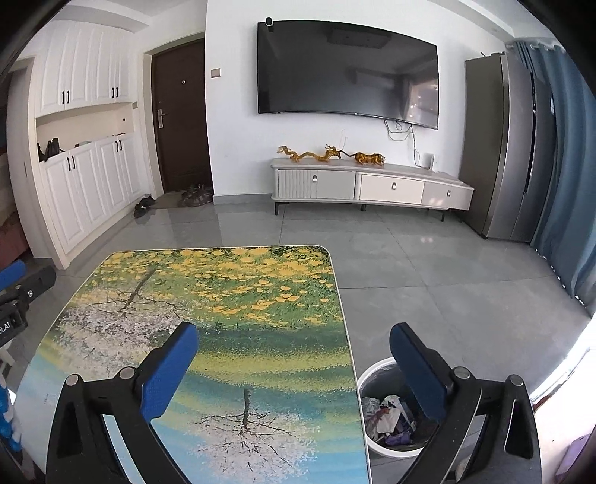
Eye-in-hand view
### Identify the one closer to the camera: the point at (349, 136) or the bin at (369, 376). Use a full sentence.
Looking at the point at (349, 136) and the bin at (369, 376), what sits nearer the lens is the bin at (369, 376).

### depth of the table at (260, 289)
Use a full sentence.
Looking through the camera, the table at (260, 289) is about 0.39 m away.

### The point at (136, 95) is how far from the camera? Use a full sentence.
The camera sees the point at (136, 95) at a depth of 1.69 m.

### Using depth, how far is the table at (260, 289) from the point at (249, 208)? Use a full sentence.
Measured point to point, the table at (260, 289) and the point at (249, 208) are 1.68 m apart.

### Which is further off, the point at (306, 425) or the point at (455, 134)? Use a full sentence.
Of the two, the point at (306, 425) and the point at (455, 134), the farther is the point at (455, 134).

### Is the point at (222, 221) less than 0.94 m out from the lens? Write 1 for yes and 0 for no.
0

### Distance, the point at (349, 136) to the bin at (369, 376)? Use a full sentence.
The point at (349, 136) and the bin at (369, 376) are 1.83 m apart.

